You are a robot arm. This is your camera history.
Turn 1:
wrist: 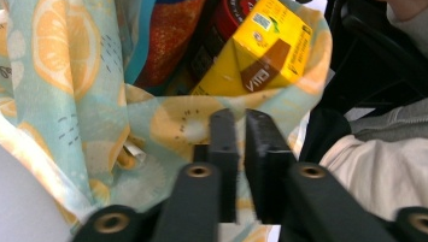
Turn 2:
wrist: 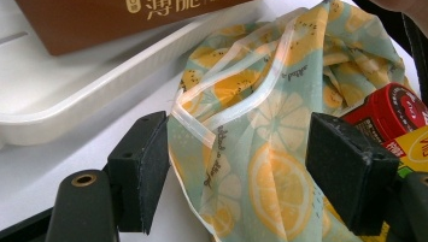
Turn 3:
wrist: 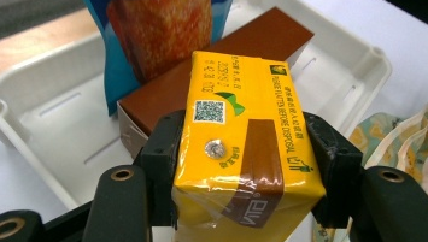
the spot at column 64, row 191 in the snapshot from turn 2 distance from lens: 6.4 centimeters
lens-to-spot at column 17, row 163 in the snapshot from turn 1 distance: 14.9 centimeters
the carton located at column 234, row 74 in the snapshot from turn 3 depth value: 10.3 centimeters
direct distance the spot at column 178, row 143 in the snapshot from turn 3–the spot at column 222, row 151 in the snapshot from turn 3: 1.4 centimeters
